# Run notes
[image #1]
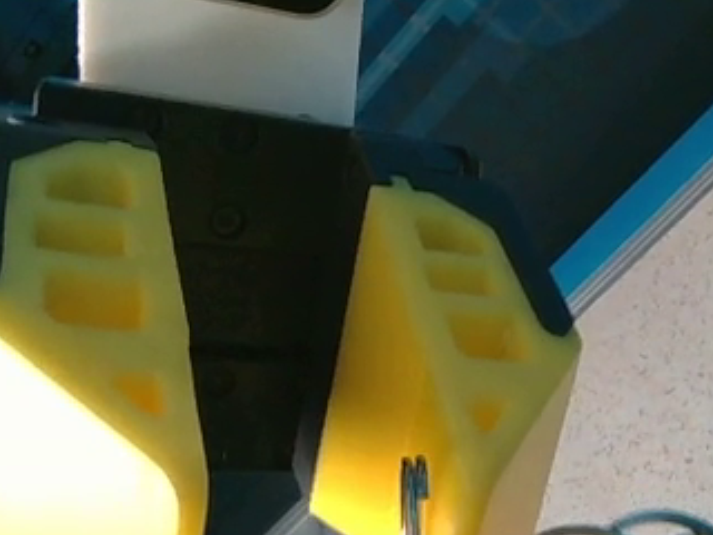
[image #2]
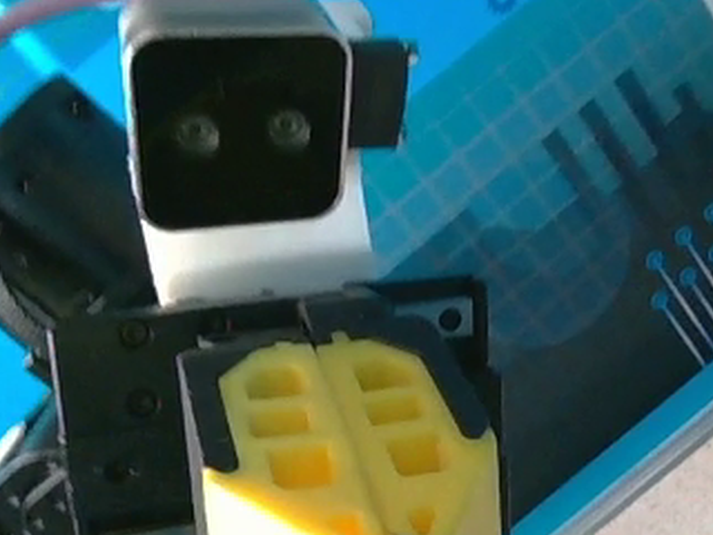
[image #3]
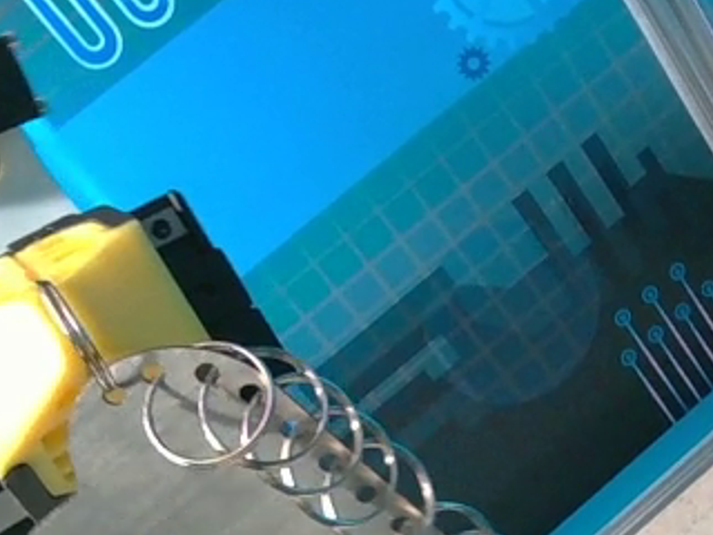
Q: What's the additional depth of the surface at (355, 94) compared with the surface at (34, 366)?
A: The surface at (355, 94) is 60.6 cm farther back.
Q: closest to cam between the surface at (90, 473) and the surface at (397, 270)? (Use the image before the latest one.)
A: The surface at (90, 473), it seems.
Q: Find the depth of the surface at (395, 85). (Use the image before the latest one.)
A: About 18.3 cm from the camera.
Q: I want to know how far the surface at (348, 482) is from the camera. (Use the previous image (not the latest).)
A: Approximately 13.9 cm.
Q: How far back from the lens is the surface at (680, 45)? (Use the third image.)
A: Depth: 80.1 cm.
